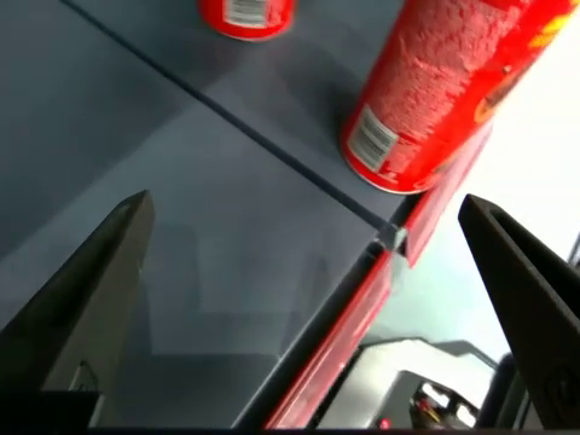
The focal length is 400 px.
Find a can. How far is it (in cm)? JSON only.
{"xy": [464, 46], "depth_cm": 15.0}
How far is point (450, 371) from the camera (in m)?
0.935
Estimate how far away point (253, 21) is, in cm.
25.4
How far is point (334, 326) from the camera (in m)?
0.196
